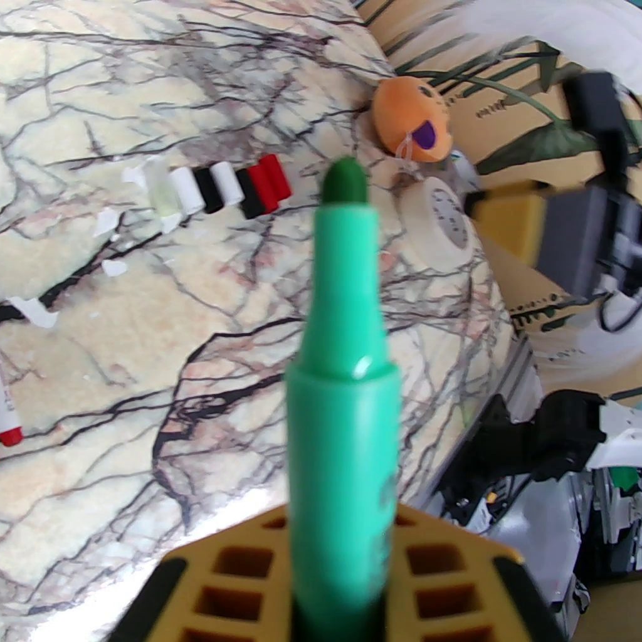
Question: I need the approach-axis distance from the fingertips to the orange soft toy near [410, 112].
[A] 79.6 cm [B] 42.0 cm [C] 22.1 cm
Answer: B

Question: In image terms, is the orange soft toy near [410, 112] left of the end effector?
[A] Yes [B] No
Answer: B

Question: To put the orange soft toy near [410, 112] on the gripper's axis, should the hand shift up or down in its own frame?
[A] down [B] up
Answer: B

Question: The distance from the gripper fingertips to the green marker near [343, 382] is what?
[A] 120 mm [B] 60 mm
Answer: B

